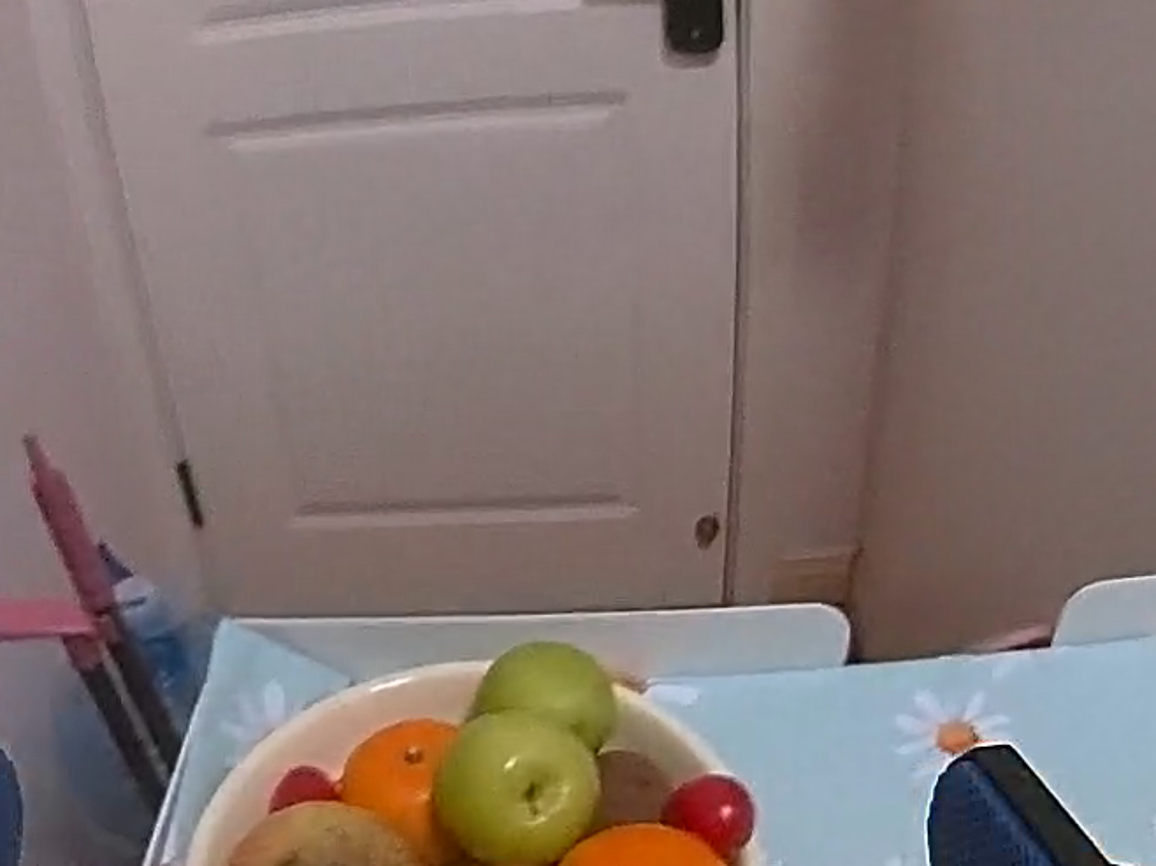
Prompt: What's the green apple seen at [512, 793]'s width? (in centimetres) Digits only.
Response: 5.1

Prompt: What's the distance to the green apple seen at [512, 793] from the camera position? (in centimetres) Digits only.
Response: 32.4

